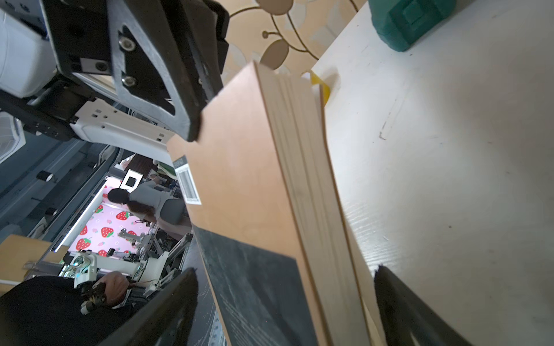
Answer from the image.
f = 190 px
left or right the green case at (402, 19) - right
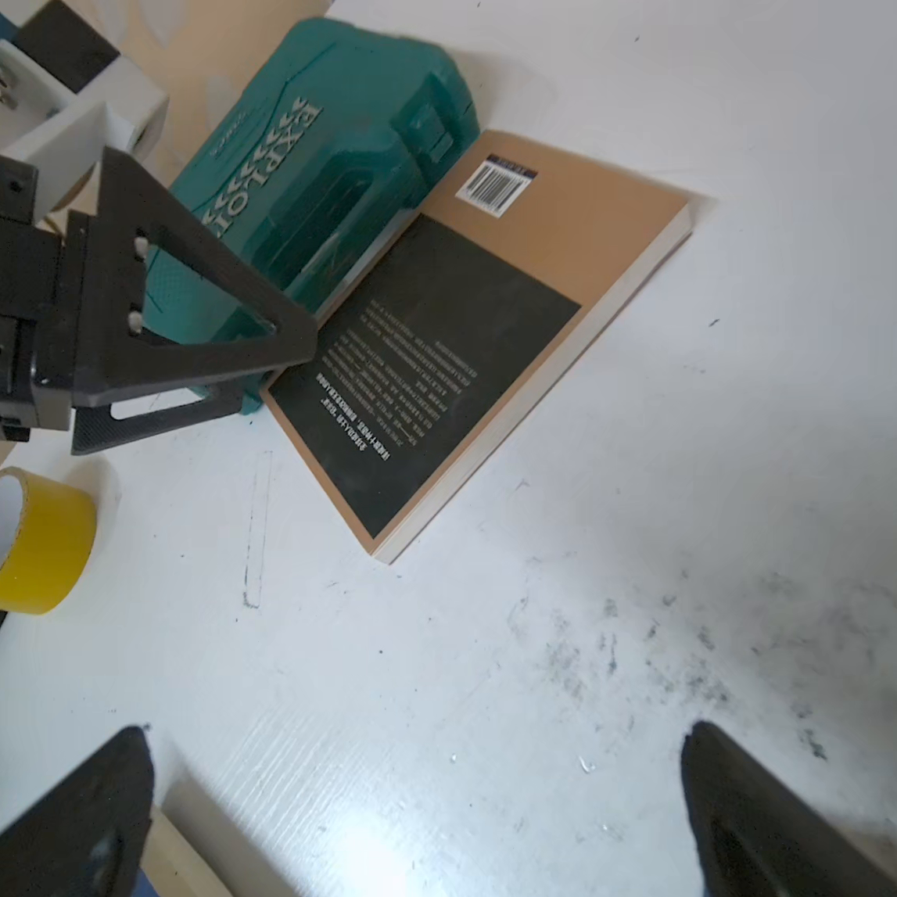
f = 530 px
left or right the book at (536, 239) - right
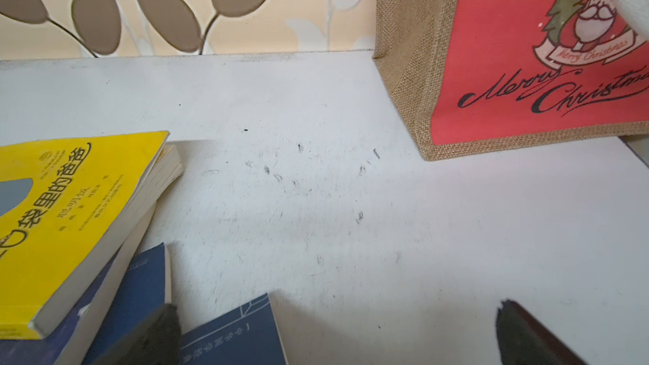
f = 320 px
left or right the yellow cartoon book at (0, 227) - left
